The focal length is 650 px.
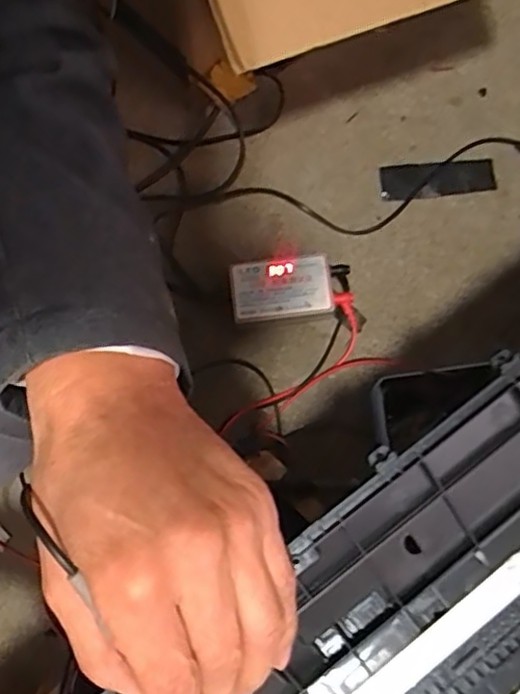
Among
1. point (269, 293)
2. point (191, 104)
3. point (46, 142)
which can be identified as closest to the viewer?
point (46, 142)

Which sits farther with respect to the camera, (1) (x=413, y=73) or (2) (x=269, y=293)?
(1) (x=413, y=73)

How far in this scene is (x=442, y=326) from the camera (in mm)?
642

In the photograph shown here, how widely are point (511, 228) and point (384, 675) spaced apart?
499 millimetres

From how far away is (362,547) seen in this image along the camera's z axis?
0.952 feet

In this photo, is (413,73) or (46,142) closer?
(46,142)

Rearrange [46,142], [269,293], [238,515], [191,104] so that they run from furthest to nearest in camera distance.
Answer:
[191,104], [269,293], [46,142], [238,515]

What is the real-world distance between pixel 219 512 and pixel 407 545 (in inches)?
4.24

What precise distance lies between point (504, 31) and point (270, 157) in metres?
0.291

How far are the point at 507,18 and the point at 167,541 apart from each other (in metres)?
0.709

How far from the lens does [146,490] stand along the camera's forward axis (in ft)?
0.757

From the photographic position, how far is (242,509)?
0.244m

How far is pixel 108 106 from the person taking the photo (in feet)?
1.093

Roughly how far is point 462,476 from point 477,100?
0.528m

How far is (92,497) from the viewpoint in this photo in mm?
230

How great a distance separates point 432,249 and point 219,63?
268mm

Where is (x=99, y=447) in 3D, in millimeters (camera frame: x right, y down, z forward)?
(-60, 39, 244)

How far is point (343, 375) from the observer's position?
632mm

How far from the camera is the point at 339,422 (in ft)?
1.996

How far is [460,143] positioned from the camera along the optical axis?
0.673 metres

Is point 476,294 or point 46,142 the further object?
point 476,294

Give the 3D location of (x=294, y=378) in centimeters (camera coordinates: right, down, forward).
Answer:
(3.5, 3.2, 63.3)

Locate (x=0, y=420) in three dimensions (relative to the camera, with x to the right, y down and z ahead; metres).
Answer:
(-0.121, 0.035, 0.306)
